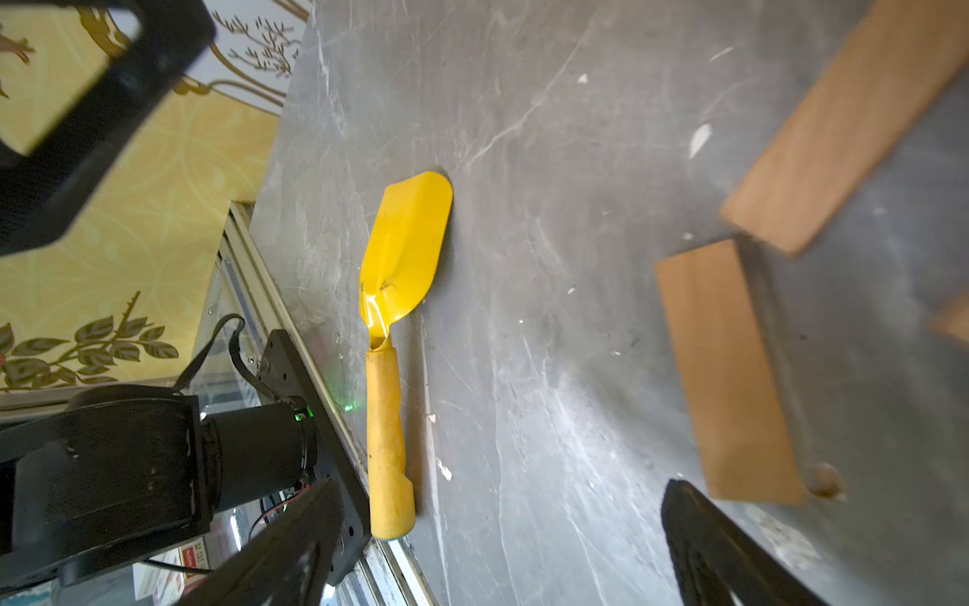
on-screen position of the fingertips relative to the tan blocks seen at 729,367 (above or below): below
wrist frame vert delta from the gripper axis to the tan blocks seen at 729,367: 0.024 metres up
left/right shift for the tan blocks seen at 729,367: 0.072 metres to the right
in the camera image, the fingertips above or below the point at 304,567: above
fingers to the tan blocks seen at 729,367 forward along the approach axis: 0.025 metres
